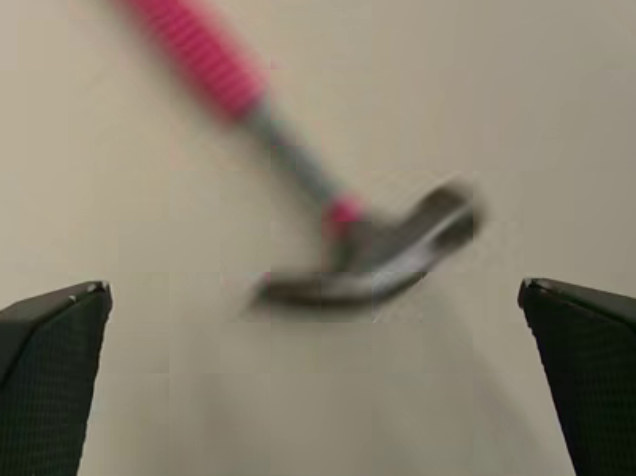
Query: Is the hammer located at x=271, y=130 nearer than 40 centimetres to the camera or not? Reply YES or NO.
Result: YES
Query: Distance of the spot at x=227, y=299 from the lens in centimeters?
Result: 17.5 centimetres
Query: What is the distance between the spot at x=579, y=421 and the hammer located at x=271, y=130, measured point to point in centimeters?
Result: 14.3 centimetres
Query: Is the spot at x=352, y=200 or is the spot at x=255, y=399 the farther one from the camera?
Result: The spot at x=352, y=200
